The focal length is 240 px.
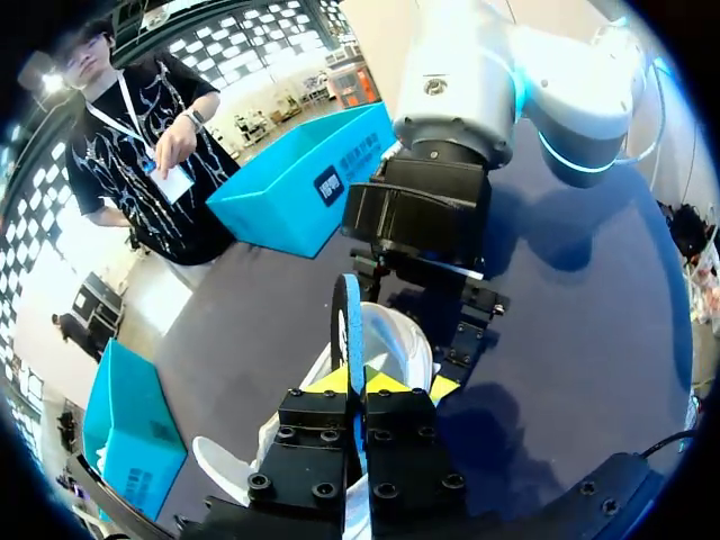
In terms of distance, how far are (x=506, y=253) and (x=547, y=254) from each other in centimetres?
5.8

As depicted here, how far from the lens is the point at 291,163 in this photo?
614 mm

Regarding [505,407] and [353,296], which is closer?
[353,296]

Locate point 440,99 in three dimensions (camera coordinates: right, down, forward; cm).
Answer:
(5.2, -11.1, 11.3)

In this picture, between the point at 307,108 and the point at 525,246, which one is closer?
the point at 525,246

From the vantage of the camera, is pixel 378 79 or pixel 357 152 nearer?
pixel 357 152

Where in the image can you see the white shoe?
(403, 336)

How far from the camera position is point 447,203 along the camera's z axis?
9.7 cm

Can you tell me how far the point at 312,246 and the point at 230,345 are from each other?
216mm

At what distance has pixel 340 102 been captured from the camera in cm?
336.2

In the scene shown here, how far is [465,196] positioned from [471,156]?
0.115 feet

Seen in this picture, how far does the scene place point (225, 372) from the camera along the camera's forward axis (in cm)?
30.8

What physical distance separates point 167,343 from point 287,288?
1.272 ft

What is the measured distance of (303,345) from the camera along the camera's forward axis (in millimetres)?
290

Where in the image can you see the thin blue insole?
[350, 327]

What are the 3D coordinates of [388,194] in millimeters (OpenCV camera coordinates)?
(14, -36, 100)

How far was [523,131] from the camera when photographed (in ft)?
1.39

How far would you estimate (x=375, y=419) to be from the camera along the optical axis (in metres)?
0.07

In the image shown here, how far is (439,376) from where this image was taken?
156mm
